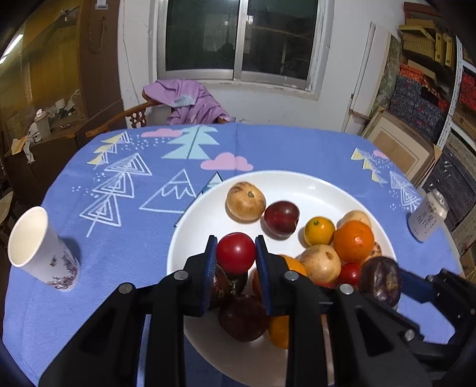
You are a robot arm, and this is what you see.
(1) Which sits closer to the camera, the red tomato or the dark red plum, in this frame?
Solution: The red tomato, it seems.
(2) the dark red plum how wide
(in cm) Roughly is fine.
Solution: Probably around 4 cm.
(3) Which has more distance from the camera: the small yellow citrus or the white plate?
Solution: The white plate lies farther out.
